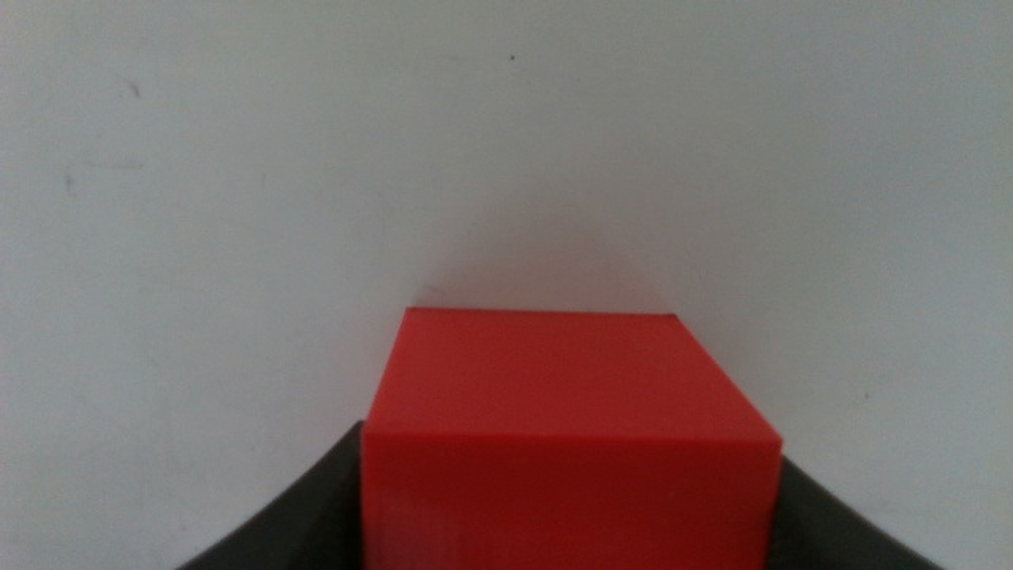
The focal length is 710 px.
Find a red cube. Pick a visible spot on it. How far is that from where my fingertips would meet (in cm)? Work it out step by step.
Where the fingertips would meet: at (546, 474), depth ≈ 11.9 cm
Red cube: at (564, 436), depth ≈ 8.8 cm
Ahead = object depth - fingertip depth = 8.8 - 11.9 = -3.1 cm
Right of the fingertips ≈ 0.0 cm
Down from the fingertips ≈ -1.3 cm
Distance = sqrt(ahead^2 + right^2 + down^2) = sqrt((-3.1)^2 + 0.0^2 + (-1.3)^2) = 3.4 cm
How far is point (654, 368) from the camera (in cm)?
11.2
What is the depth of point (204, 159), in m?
0.124
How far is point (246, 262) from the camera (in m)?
0.129
